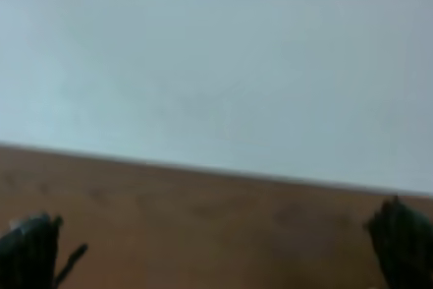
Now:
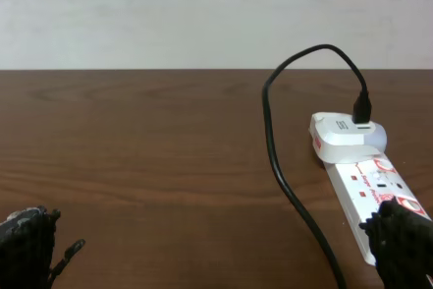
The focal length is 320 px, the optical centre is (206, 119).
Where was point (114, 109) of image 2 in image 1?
[166, 230]
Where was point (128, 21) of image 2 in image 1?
[187, 126]
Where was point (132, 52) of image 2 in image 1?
[189, 153]
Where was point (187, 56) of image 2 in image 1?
[243, 162]
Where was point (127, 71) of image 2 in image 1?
[182, 168]
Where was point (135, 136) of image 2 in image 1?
[184, 277]
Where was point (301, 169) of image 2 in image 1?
out of view
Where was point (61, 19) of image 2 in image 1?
[125, 119]
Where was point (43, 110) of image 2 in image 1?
[101, 220]
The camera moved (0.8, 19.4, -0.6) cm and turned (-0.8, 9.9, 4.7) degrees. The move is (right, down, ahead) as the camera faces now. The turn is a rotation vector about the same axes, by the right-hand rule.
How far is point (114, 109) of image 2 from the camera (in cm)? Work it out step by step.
In image 1: (166, 230)
Lens distortion: small
Without the rotation = (166, 230) rotated by (0.8, -9.9, -4.7) degrees = (118, 234)
Disparity in y = 234 - 109 = 125 px
Pixels from centre = 234 - 119 = 115 px
Depth = (focal length * move down - pixels from centre * move ahead) / disparity = (320 * 19.4 - 115 * (-0.6)) / 125 = (6208 - (-69)) / 125 = 6277 / 125 = 50.2 cm
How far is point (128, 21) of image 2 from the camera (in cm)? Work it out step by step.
In image 1: (187, 126)
Lens distortion: small
Without the rotation = (187, 126) rotated by (0.8, -9.9, -4.7) degrees = (131, 126)
Disparity in y = 126 - 21 = 105 px
Pixels from centre = 126 - 119 = 7 px
Depth = (focal length * move down - pixels from centre * move ahead) / disparity = (320 * 19.4 - 7 * (-0.6)) / 105 = (6208 - (-4.2)) / 105 = 6212.2 / 105 = 59.2 cm
